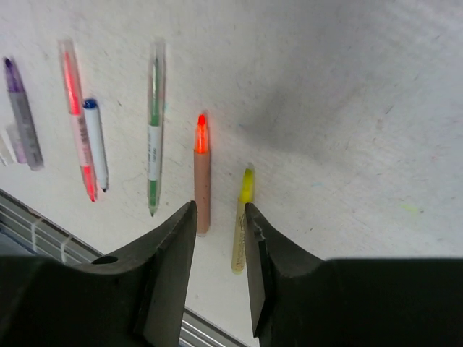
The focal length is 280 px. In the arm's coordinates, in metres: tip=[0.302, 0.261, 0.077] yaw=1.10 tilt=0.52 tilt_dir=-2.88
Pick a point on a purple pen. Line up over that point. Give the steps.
Purple pen: pixel (22, 116)
Where the gripper would land: (251, 165)
Gap right in the picture ≈ -0.205 m
Gap up in the picture ≈ 0.015 m
Picture right, in the arm's axes = (cos(yaw), sin(yaw)) = (cos(1.10), sin(1.10)) = (0.454, 0.891)
Picture up, in the arm's axes = (-sin(yaw), cos(yaw)) = (-0.891, 0.454)
Move = gap right × picture right + gap up × picture up = -0.205 × (0.454, 0.891) + 0.015 × (-0.891, 0.454) = (-0.106, -0.176) m
Goal = tip + move = (0.302, 0.261) + (-0.106, -0.176) = (0.196, 0.085) m
Length of the move = √((-0.106)² + (-0.176)²) = 0.205 m
Lined up to begin with (within 0.02 m)? 0.205 ≥ 0.02, so no
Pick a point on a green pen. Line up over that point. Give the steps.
Green pen: pixel (154, 123)
Where the gripper would land: (251, 165)
Gap right in the picture ≈ -0.069 m
Gap up in the picture ≈ 0.024 m
Picture right, in the arm's axes = (cos(yaw), sin(yaw)) = (cos(1.10), sin(1.10)) = (0.454, 0.891)
Picture up, in the arm's axes = (-sin(yaw), cos(yaw)) = (-0.891, 0.454)
Move = gap right × picture right + gap up × picture up = -0.069 × (0.454, 0.891) + 0.024 × (-0.891, 0.454) = (-0.053, -0.051) m
Goal = tip + move = (0.302, 0.261) + (-0.053, -0.051) = (0.249, 0.210) m
Length of the move = √((-0.053)² + (-0.051)²) = 0.074 m
Lined up to begin with (within 0.02 m)? 0.074 ≥ 0.02, so no
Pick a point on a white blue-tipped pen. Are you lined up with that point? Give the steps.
White blue-tipped pen: pixel (95, 141)
Where the gripper would land: (251, 165)
Gap right in the picture ≈ -0.130 m
Gap up in the picture ≈ 0.001 m
Picture right, in the arm's axes = (cos(yaw), sin(yaw)) = (cos(1.10), sin(1.10)) = (0.454, 0.891)
Picture up, in the arm's axes = (-sin(yaw), cos(yaw)) = (-0.891, 0.454)
Move = gap right × picture right + gap up × picture up = -0.130 × (0.454, 0.891) + 0.001 × (-0.891, 0.454) = (-0.060, -0.115) m
Goal = tip + move = (0.302, 0.261) + (-0.060, -0.115) = (0.242, 0.146) m
Length of the move = √((-0.060)² + (-0.115)²) = 0.130 m
Lined up (within 0.02 m)? 0.130 ≥ 0.02, so no
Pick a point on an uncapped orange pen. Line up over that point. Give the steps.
Uncapped orange pen: pixel (203, 178)
Where the gripper would land: (251, 165)
Gap right in the picture ≈ -0.033 m
Gap up in the picture ≈ -0.014 m
Picture right, in the arm's axes = (cos(yaw), sin(yaw)) = (cos(1.10), sin(1.10)) = (0.454, 0.891)
Picture up, in the arm's axes = (-sin(yaw), cos(yaw)) = (-0.891, 0.454)
Move = gap right × picture right + gap up × picture up = -0.033 × (0.454, 0.891) + (-0.014) × (-0.891, 0.454) = (-0.003, -0.036) m
Goal = tip + move = (0.302, 0.261) + (-0.003, -0.036) = (0.299, 0.225) m
Length of the move = √((-0.003)² + (-0.036)²) = 0.036 m
Lined up to begin with (within 0.02 m)? 0.036 ≥ 0.02, so no
